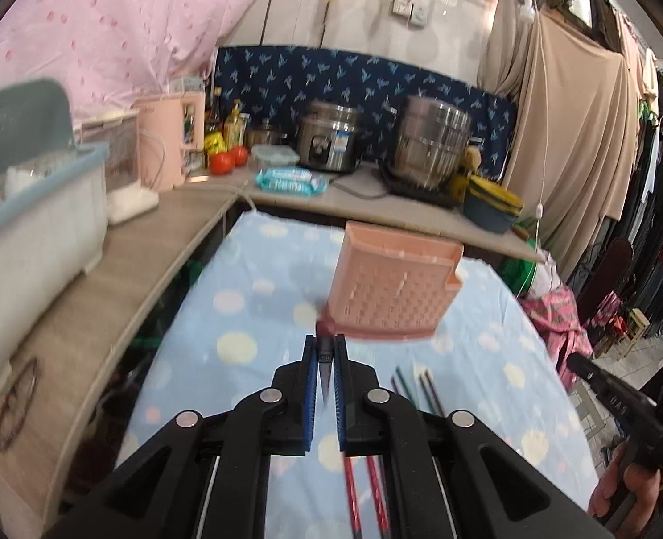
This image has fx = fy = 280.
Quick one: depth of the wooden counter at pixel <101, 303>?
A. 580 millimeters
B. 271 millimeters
B. 271 millimeters
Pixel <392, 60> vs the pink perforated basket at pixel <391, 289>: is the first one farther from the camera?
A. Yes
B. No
A. Yes
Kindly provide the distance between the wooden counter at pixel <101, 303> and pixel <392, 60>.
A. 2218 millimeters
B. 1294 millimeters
B. 1294 millimeters
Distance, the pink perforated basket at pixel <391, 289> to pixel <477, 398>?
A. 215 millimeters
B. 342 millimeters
A. 215 millimeters
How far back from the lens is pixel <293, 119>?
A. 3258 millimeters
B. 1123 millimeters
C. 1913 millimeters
B. 1123 millimeters
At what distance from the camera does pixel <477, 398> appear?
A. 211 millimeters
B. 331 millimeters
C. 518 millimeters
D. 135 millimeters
B. 331 millimeters
